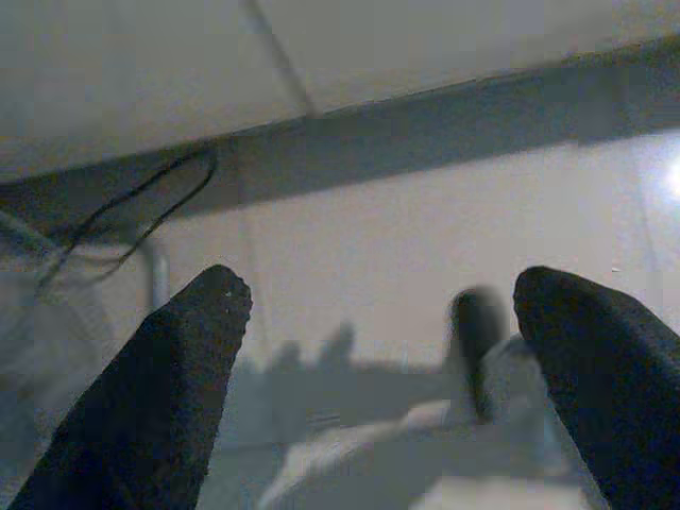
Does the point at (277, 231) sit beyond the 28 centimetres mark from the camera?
Yep
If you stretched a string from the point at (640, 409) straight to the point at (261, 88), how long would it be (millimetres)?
517 millimetres
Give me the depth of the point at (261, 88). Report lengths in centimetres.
50.9 centimetres
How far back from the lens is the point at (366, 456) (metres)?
0.634 metres
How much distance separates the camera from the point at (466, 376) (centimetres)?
61.3 centimetres
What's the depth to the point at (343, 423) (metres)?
0.641 metres
